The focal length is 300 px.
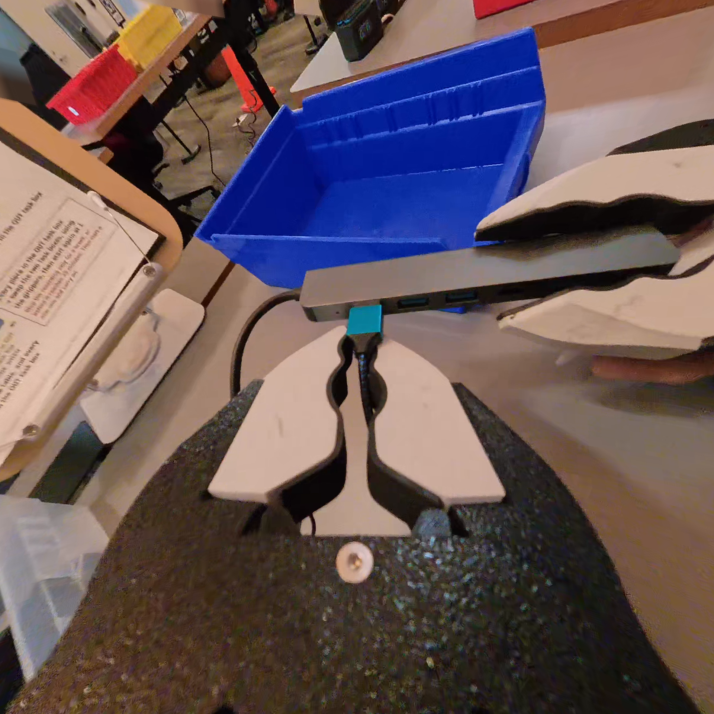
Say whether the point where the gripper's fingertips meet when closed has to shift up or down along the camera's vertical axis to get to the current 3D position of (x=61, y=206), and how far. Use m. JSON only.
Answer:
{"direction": "up", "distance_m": 0.141}

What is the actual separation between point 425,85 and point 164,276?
1.129 feet

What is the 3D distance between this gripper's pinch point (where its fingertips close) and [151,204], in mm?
350

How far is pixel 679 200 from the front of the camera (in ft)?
0.35

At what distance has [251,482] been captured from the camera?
6.5 cm

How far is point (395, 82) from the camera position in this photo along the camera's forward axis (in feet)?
0.98

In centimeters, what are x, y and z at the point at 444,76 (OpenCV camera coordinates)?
(8.1, -26.0, 27.8)

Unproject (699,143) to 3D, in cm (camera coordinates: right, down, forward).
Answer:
(12.9, -8.0, 11.3)

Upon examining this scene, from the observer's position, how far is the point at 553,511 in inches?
2.37

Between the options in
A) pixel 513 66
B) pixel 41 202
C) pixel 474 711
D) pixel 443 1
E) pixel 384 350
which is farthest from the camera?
pixel 443 1

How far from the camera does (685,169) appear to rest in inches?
4.32

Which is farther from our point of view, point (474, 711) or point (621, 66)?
point (621, 66)

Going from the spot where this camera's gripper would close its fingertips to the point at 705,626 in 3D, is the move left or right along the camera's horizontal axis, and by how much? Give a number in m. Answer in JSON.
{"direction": "right", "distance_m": 0.167}

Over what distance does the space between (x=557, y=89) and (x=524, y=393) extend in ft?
1.17

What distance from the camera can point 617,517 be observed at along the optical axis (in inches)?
6.76

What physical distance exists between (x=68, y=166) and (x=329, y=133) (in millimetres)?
283

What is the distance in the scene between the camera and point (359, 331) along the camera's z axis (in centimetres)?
11.3

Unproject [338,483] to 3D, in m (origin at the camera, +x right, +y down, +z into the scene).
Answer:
(-0.005, 0.032, 0.076)

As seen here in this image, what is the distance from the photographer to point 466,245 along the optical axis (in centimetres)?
29.5

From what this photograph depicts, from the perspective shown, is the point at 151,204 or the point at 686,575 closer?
the point at 686,575

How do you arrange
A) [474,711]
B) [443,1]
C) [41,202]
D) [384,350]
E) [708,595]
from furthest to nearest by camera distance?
[443,1] > [41,202] > [708,595] > [384,350] > [474,711]

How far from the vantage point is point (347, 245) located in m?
0.22

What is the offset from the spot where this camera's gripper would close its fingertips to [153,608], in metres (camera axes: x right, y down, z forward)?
(-0.029, 0.047, -0.099)

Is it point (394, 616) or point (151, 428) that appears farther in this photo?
point (151, 428)

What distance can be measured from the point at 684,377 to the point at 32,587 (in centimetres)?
42.1

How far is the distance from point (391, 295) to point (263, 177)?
34.0cm

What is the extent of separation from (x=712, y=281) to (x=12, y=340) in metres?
0.48
